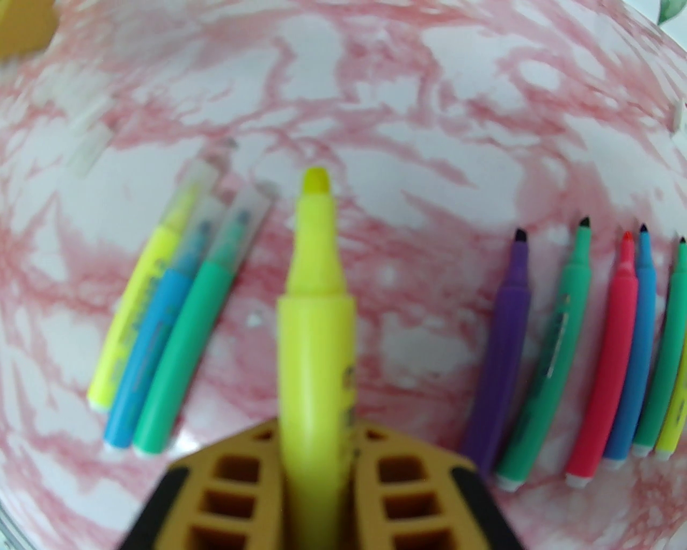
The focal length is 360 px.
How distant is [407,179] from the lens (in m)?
0.152

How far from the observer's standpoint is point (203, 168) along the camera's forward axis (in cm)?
15.8

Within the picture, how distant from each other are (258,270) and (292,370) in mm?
95

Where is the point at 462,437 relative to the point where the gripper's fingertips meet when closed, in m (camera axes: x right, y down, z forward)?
(0.055, 0.023, 0.033)

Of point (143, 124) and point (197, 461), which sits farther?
point (143, 124)

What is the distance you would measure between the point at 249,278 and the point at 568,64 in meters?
0.230

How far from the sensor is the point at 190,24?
0.669 feet

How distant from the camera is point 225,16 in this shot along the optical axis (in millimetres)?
200

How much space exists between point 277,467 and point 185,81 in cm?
20.9

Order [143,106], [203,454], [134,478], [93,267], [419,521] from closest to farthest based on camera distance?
1. [419,521]
2. [203,454]
3. [134,478]
4. [93,267]
5. [143,106]

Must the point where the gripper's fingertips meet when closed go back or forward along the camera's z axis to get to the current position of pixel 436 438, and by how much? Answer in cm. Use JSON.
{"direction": "forward", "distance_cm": 3.5}

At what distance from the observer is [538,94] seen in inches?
6.05

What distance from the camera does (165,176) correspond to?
0.561 feet

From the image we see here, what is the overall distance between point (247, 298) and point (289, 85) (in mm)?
112

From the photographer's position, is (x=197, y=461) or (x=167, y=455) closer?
(x=197, y=461)

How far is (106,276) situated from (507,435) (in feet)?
0.676

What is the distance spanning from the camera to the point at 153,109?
18.6cm

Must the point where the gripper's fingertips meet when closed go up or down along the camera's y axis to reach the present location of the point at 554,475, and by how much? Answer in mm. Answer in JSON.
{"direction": "down", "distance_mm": 49}

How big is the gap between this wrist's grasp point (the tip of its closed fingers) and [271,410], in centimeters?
5.4

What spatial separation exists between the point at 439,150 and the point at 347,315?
120mm

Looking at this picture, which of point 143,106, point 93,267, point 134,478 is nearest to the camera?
point 134,478

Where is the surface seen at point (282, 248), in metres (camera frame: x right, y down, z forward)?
(-0.017, -0.005, 0.153)

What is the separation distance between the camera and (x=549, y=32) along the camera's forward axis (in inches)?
6.45

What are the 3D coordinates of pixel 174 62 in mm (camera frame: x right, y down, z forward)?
(-97, -130, 194)

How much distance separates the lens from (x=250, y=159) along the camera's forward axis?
0.543ft

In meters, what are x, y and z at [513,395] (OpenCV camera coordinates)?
(0.080, 0.056, 0.124)

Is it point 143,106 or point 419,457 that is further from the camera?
point 143,106
